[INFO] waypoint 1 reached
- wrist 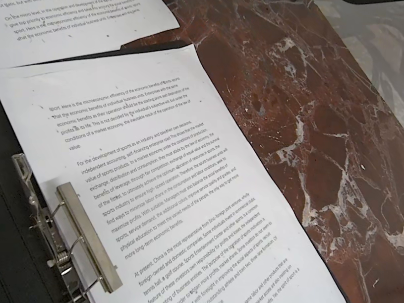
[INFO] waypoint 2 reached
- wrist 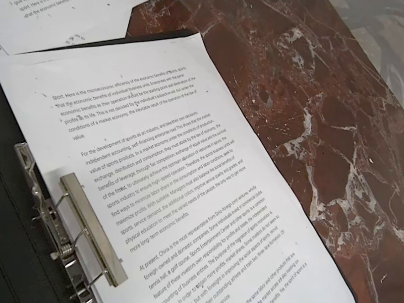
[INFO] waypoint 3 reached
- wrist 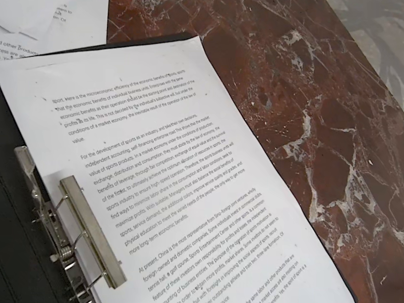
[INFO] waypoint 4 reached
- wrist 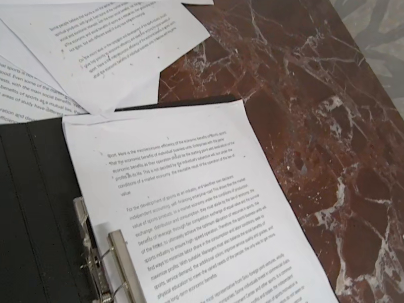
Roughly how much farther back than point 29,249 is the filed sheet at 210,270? ~0.069 m
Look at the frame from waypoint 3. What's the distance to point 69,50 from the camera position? ~0.268 m
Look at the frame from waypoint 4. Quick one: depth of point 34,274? ~0.206 m
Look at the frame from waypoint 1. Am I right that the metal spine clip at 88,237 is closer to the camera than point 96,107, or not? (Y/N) Y
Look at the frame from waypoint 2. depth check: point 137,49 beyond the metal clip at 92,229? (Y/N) Y
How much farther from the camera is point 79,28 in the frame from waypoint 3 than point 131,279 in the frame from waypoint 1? 0.062 m
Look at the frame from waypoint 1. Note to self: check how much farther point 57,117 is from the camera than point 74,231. ~0.039 m
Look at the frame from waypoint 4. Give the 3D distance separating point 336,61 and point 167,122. ~0.387 m
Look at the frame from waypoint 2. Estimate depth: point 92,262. ~0.197 m
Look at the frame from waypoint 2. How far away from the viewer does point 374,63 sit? ~0.664 m
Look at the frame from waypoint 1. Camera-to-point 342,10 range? ~0.683 m
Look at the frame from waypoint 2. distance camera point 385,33 ~0.640 m
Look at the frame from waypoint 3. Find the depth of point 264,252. ~0.291 m
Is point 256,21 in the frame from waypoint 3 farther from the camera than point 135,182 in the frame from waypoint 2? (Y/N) Y
